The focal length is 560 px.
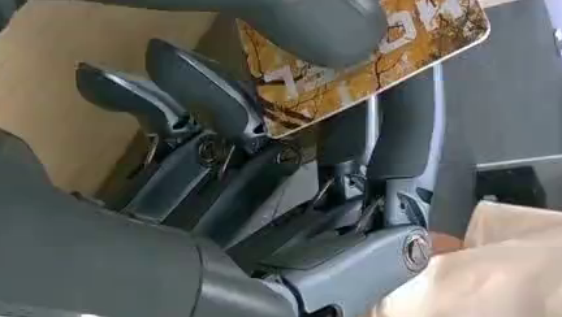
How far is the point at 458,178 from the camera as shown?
9.054 ft

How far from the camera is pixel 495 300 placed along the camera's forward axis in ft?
2.503

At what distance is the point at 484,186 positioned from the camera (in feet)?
9.606

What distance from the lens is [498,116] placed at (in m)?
3.362
